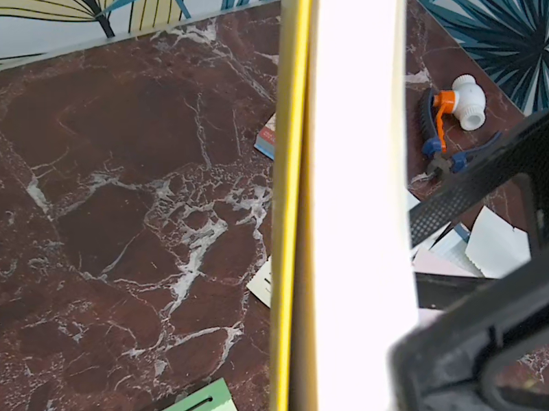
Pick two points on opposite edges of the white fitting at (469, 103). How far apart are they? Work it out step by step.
Actual span ≈ 7.6 cm
Opposite edges: (468, 74), (470, 130)
Span in pixels = √((470 - 468)² + (130 - 74)²) = 56 px
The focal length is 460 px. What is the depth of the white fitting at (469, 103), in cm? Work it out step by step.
Distance = focal length × actual span / span in pixels = 460 × 7.6 / 56 = 62.4 cm
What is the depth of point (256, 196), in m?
0.511
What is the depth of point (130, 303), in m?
0.425
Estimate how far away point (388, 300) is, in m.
0.084
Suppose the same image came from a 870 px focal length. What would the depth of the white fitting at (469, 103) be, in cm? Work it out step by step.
Distance = focal length × actual span / span in pixels = 870 × 7.6 / 56 = 118.1 cm
